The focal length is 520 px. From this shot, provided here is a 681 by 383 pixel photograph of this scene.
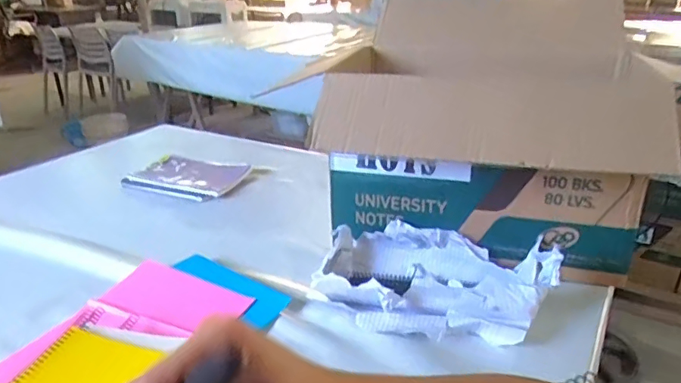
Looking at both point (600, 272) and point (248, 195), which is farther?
point (248, 195)

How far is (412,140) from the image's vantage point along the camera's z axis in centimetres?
73.2

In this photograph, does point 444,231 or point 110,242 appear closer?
point 444,231

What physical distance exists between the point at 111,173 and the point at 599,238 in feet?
3.445

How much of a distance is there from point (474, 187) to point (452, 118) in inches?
4.44

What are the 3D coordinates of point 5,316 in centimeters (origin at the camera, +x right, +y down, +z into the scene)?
(-46.0, 17.2, 71.1)

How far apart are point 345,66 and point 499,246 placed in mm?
465

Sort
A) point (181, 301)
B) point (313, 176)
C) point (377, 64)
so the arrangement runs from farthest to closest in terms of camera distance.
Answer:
point (313, 176)
point (377, 64)
point (181, 301)

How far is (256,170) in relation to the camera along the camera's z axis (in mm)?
1132

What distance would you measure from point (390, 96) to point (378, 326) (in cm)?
30.4

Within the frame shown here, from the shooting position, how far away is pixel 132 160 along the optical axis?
4.162 ft

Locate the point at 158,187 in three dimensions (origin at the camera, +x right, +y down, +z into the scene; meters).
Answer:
(-0.361, -0.008, 1.027)

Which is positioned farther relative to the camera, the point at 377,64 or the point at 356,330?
the point at 377,64

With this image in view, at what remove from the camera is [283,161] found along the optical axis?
1.187 m

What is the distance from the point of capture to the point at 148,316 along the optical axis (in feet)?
2.217

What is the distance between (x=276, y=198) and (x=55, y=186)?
51.4 cm

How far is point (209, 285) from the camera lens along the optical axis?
730mm

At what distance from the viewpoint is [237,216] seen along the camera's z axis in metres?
0.987

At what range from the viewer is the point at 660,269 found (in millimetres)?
1820

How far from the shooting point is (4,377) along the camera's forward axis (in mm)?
585

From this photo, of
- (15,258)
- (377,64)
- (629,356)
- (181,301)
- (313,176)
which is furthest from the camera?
(629,356)

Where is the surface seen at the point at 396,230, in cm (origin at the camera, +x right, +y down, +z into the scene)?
(8.2, 5.7, 75.8)

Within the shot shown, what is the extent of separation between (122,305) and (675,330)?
1.886 metres
